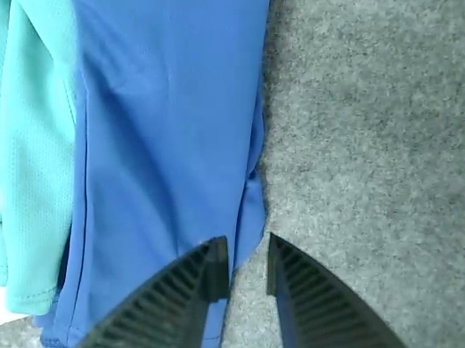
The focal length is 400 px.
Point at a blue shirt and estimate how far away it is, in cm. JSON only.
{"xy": [169, 131], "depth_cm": 18.4}
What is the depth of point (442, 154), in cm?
23.4
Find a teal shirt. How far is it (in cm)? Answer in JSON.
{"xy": [21, 21], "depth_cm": 16.1}
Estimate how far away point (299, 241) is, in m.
0.244
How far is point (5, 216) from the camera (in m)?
0.175
